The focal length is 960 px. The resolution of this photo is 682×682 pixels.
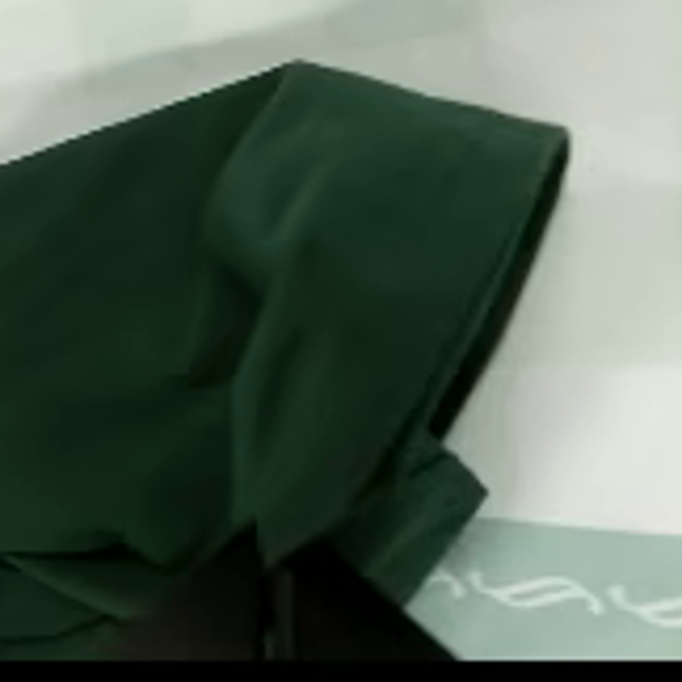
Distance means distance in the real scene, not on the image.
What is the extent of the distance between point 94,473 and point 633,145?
16.0 centimetres

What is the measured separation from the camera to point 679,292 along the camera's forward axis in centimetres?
22.3

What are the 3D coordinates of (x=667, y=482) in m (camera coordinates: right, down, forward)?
(0.076, 0.033, 0.234)

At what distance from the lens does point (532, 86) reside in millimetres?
226

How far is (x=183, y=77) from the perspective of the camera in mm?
266

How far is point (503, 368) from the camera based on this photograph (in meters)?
0.246

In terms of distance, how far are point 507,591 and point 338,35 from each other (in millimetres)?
150

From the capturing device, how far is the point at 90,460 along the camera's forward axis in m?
0.261

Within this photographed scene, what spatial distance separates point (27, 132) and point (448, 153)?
14.4cm

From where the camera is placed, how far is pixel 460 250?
21.8 cm

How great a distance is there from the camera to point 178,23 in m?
0.262

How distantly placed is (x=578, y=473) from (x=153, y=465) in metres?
0.110

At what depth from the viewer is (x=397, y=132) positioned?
224 mm

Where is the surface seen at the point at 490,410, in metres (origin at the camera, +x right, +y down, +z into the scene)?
(0.038, 0.018, 0.250)

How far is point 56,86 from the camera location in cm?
28.6

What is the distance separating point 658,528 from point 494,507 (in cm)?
4.0

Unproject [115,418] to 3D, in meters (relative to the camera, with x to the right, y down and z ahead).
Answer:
(-0.062, 0.021, 0.260)

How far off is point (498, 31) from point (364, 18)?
0.034 m
